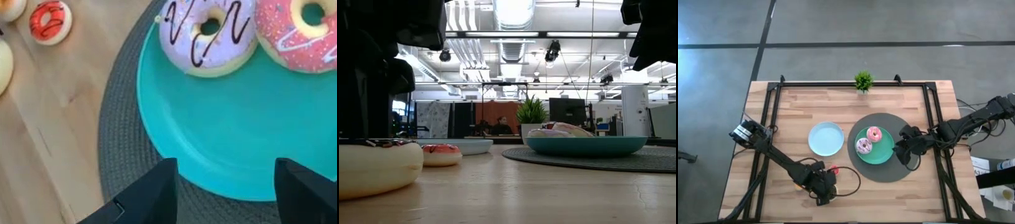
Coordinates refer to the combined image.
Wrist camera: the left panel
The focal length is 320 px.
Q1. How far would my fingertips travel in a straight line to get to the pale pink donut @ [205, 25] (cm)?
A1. Estimated at 19.2 cm.

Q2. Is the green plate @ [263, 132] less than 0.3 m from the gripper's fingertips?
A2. yes

